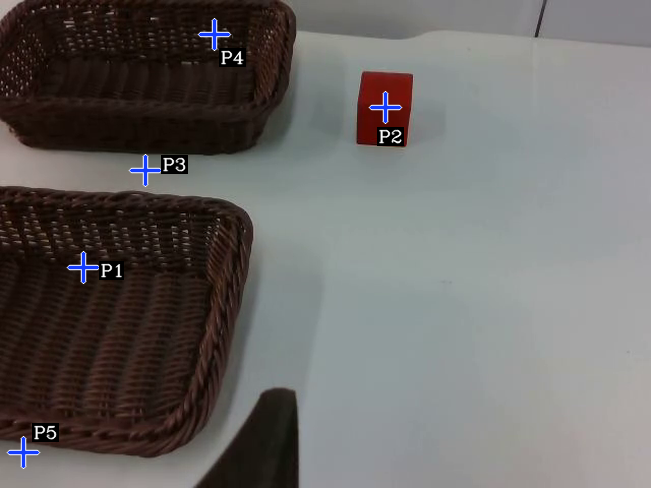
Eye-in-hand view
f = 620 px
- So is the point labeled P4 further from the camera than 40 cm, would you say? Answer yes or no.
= Yes.
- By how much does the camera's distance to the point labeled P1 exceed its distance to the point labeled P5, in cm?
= 8.7
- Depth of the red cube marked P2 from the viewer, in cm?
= 56.3
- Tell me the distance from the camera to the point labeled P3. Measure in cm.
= 58.2
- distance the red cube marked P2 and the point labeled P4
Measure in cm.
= 21.8
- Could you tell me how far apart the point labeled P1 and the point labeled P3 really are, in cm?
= 12.9
